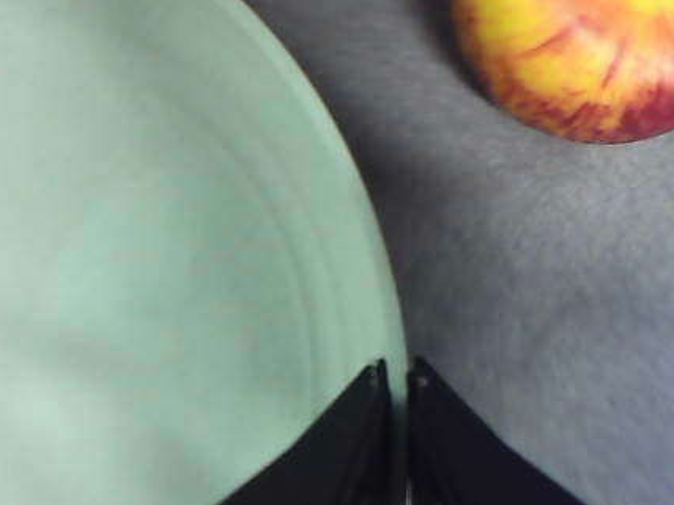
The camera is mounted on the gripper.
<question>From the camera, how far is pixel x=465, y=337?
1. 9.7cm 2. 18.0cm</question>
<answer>2</answer>
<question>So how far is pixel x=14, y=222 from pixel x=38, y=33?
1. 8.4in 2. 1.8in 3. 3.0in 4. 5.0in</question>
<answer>2</answer>
